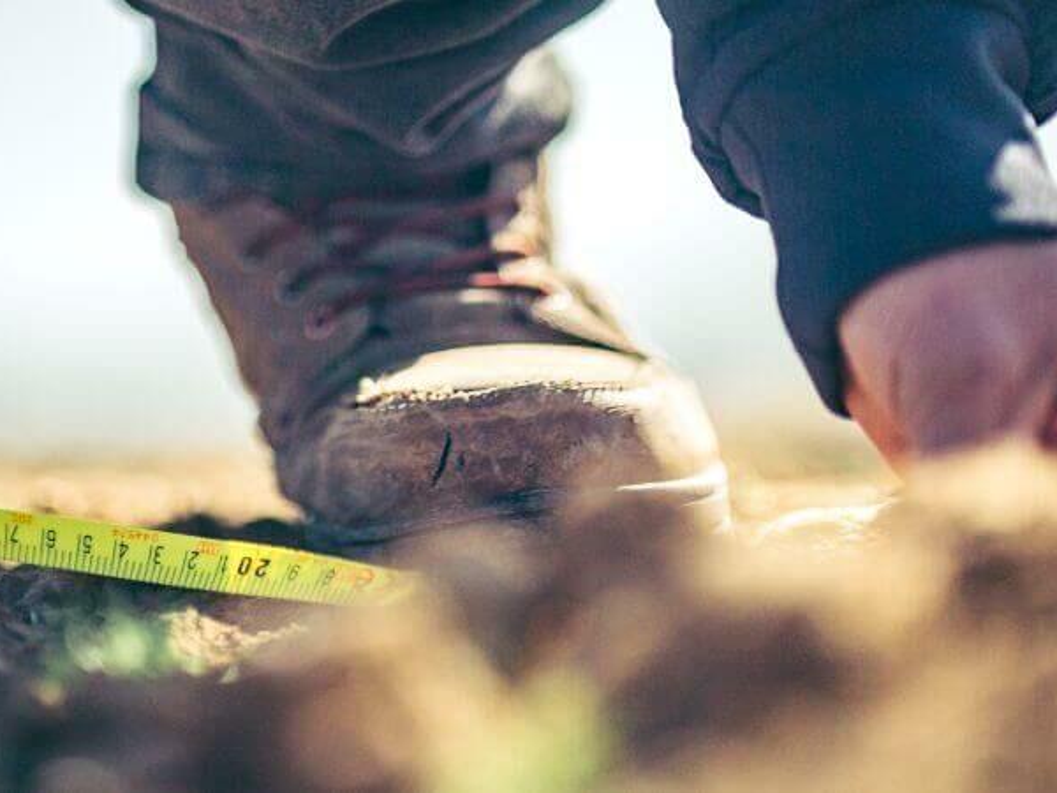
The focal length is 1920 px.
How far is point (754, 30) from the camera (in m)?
0.393
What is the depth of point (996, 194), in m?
0.353
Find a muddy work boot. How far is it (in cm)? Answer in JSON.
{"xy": [441, 363], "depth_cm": 49.9}
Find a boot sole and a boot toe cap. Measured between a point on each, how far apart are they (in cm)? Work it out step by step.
Boot sole: pixel (546, 508), depth ≈ 47.0 cm
Boot toe cap: pixel (499, 437), depth ≈ 47.2 cm
Difference in the image plane ≈ 2.1 cm
Depth difference = 47.2 - 47.0 = 0.2 cm
Distance = √(difference in the image plane² + depth difference²) = √(2.1² + 0.2²) = 2.1 cm
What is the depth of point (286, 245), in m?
0.563
